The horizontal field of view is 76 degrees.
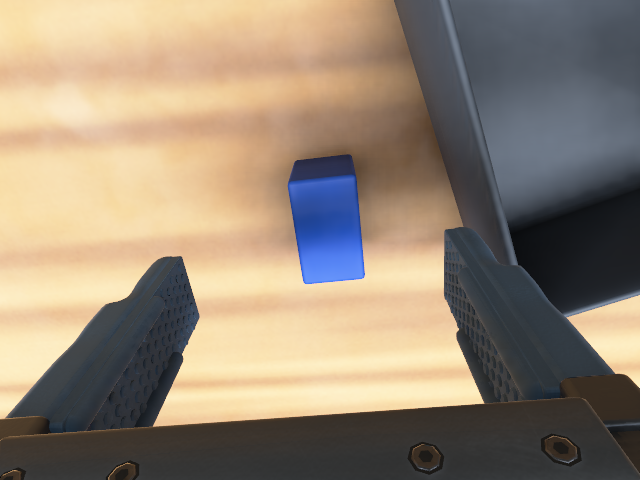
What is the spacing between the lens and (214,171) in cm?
21.5

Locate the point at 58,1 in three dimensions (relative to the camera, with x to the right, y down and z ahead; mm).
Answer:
(-117, -107, 183)

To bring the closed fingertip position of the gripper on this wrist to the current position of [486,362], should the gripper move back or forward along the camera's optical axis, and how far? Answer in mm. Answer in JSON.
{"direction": "back", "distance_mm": 43}

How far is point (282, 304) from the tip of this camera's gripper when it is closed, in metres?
0.102

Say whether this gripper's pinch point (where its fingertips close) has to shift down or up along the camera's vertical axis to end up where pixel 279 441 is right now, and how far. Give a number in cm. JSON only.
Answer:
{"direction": "down", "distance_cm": 1.7}

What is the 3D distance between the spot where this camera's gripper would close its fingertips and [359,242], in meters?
0.041

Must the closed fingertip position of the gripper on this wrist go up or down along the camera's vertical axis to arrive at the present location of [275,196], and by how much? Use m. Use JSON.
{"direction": "up", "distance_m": 0.037}

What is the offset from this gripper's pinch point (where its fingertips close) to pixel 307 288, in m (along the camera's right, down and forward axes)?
(-0.006, 0.016, 0.091)

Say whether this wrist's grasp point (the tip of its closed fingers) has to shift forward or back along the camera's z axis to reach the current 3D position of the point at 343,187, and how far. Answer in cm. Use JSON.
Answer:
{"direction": "forward", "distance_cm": 2.3}

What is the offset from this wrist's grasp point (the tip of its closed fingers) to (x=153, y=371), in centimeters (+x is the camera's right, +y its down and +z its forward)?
(-4.7, 2.5, -3.3)

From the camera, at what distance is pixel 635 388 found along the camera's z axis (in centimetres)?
7.2

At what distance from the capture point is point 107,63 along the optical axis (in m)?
0.194

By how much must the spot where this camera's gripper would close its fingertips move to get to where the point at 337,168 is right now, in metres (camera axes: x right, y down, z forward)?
(0.010, -0.046, 0.032)

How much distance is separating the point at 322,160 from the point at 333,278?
0.058 m

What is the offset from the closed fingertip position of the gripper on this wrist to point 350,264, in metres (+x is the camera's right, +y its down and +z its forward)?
(0.016, -0.002, 0.038)

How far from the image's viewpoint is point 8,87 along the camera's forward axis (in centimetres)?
19.9

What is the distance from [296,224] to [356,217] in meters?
0.027

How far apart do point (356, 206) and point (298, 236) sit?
0.030m

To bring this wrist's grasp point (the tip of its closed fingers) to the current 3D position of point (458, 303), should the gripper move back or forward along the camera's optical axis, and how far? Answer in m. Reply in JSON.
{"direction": "back", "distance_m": 0.022}

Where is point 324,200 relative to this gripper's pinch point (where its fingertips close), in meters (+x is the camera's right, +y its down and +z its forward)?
(0.004, -0.030, 0.025)
